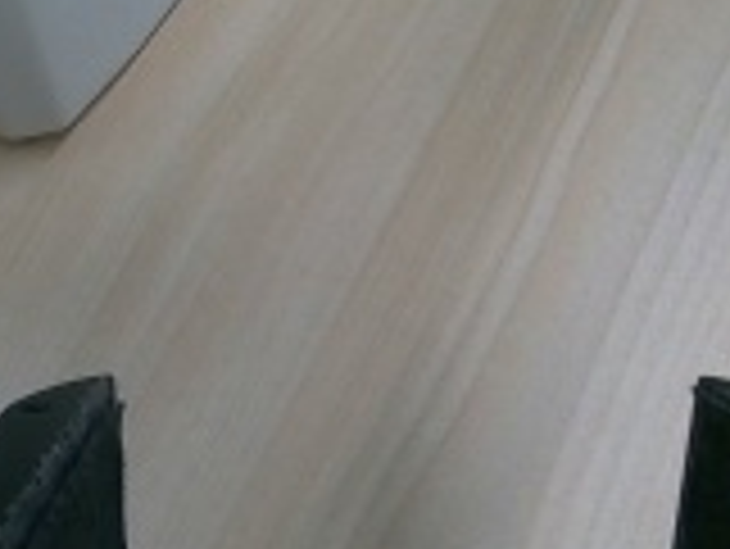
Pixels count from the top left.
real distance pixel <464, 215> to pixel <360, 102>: 30 mm
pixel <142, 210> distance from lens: 183 mm
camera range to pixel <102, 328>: 174 mm
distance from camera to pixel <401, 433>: 173 mm
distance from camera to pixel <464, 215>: 189 mm
